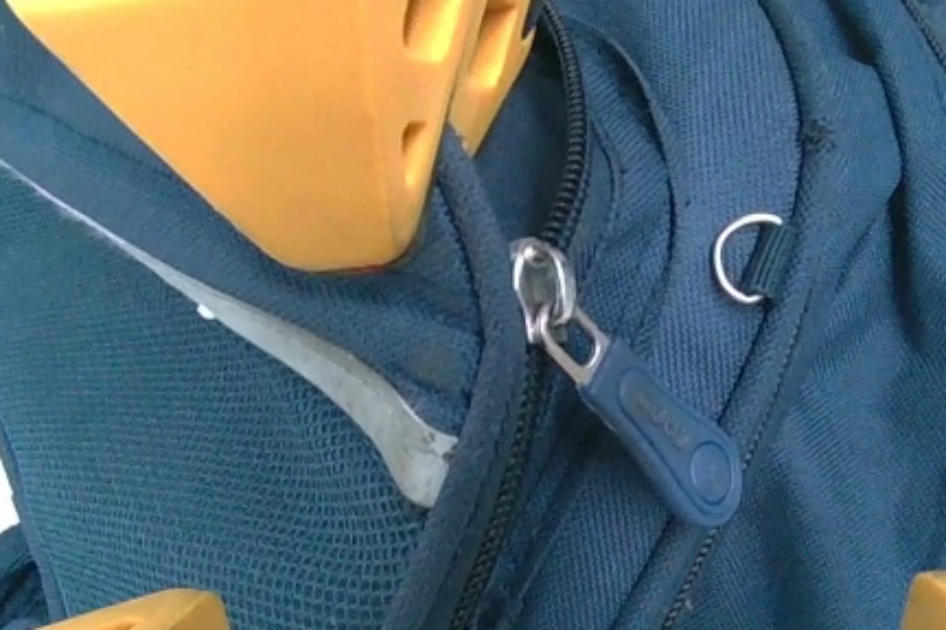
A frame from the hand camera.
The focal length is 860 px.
In a per-half count of items, which half's total, left or right, does the backpack at (736, 222) add to?
Answer:
right
Compared with the left side of the image, does the right side show less or more of the backpack at (736, 222)?
Answer:
more
